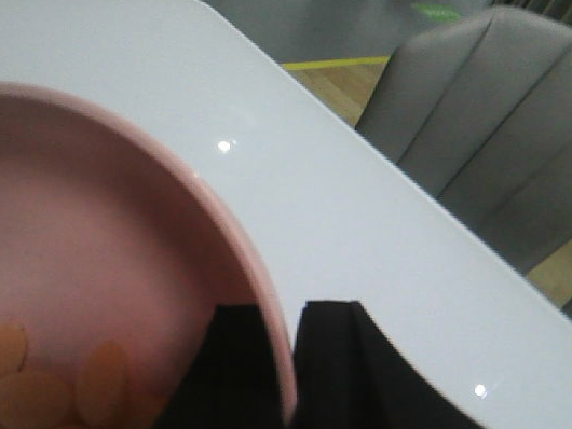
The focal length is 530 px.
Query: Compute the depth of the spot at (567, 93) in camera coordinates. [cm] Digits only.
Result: 96.2
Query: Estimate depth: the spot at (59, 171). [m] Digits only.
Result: 0.136
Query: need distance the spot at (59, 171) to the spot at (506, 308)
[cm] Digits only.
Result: 52.3
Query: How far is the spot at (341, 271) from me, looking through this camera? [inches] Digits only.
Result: 19.6
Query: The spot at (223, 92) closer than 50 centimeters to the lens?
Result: No.
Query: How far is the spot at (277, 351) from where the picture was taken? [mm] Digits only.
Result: 100
